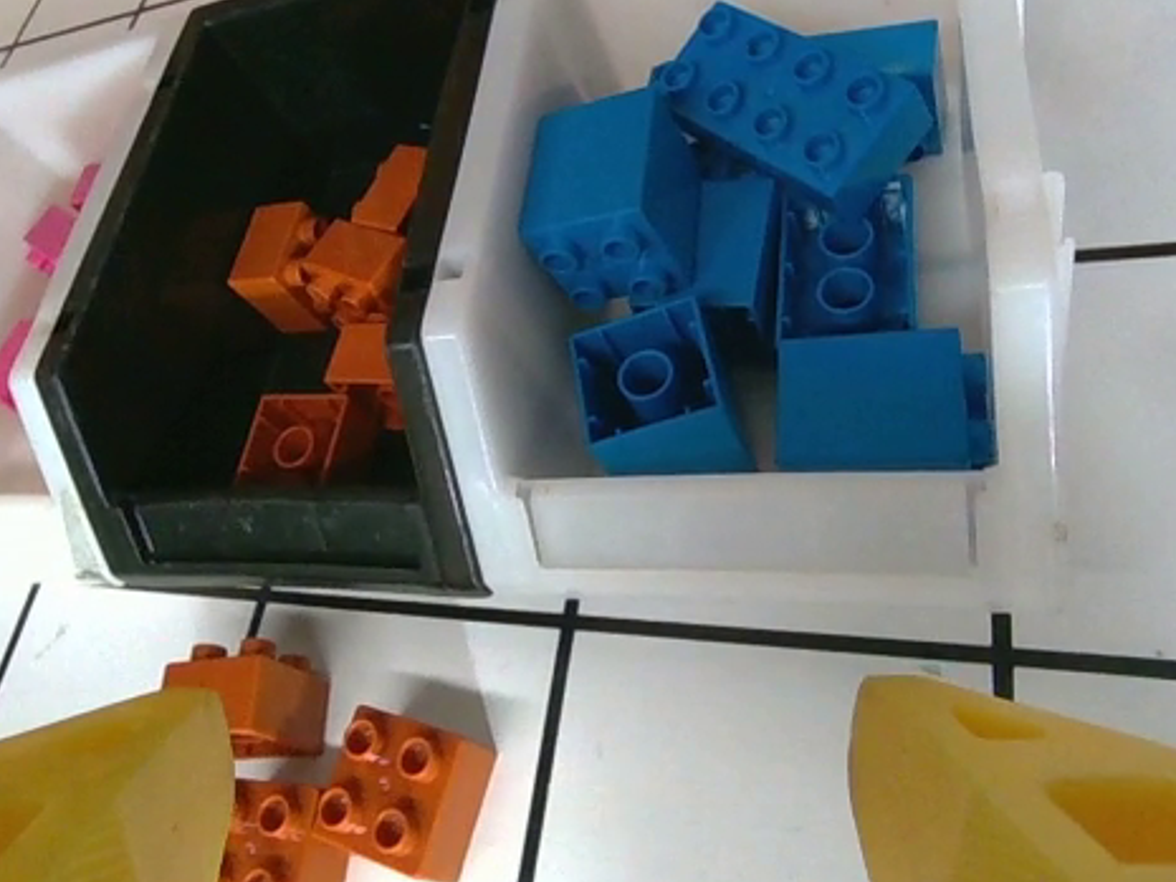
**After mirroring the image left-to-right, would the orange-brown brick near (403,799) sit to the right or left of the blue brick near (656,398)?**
right

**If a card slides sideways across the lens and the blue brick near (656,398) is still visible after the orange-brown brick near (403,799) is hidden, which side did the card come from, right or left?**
left

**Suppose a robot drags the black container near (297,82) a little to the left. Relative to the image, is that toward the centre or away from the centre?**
away from the centre

